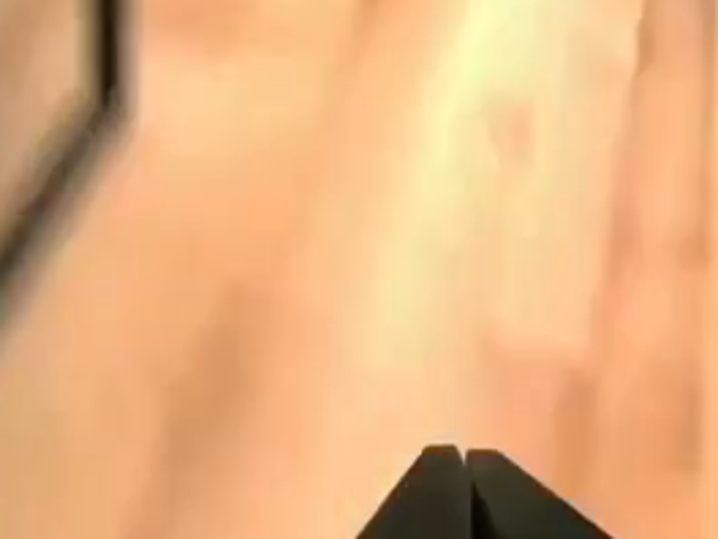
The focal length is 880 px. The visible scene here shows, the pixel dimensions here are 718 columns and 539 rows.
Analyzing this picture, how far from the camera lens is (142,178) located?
1.100 ft

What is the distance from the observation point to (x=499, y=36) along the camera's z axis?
438 millimetres

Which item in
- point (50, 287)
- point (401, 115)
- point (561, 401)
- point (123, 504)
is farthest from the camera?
point (401, 115)

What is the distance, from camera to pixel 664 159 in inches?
16.48

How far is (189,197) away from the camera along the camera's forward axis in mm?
335

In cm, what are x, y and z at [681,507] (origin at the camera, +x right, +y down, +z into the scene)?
(11.7, 8.6, 30.9)

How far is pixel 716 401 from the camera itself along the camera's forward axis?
1.121 feet

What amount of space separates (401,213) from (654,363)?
0.384 ft

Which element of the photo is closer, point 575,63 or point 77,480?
point 77,480

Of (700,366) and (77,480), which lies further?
(700,366)

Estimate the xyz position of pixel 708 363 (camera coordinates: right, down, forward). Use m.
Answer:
(0.142, 0.038, 0.352)

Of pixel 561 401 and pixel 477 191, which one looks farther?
pixel 477 191

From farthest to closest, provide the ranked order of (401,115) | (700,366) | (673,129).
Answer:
1. (673,129)
2. (401,115)
3. (700,366)

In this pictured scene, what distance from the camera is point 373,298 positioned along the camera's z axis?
33.0 centimetres

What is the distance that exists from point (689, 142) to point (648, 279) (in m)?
0.096

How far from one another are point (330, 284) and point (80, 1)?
166 mm

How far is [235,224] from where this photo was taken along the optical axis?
1.093 feet

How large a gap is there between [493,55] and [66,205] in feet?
0.708

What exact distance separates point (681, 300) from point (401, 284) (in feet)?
0.409

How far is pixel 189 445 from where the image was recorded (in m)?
0.278

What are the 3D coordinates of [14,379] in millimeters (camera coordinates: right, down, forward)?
(-108, 35, 277)

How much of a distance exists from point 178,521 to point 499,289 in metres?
0.154

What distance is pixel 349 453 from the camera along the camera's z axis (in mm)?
290
